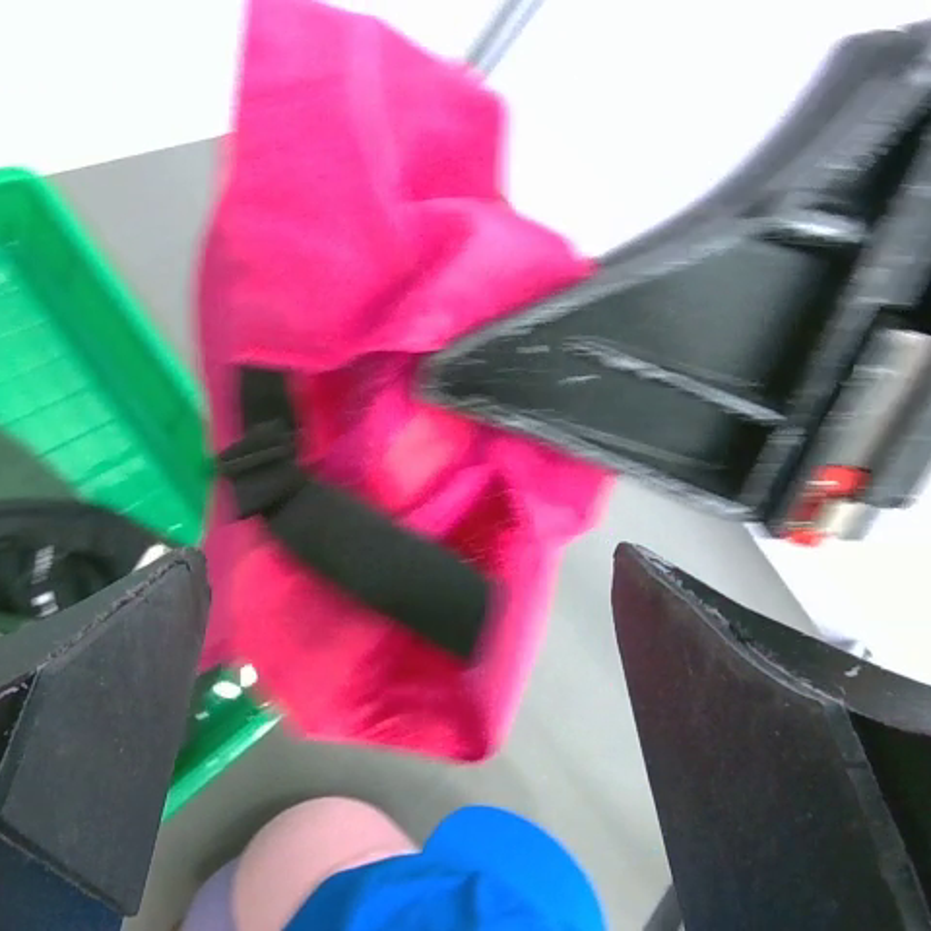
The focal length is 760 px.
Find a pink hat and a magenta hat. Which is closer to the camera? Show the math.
Pink hat: at (305, 844), depth ≈ 39.6 cm
Magenta hat: at (373, 388), depth ≈ 17.7 cm
Depths: 17.7 < 39.6
Closer: magenta hat
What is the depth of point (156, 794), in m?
0.12
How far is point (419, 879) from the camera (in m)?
0.30
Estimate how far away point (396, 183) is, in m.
0.18
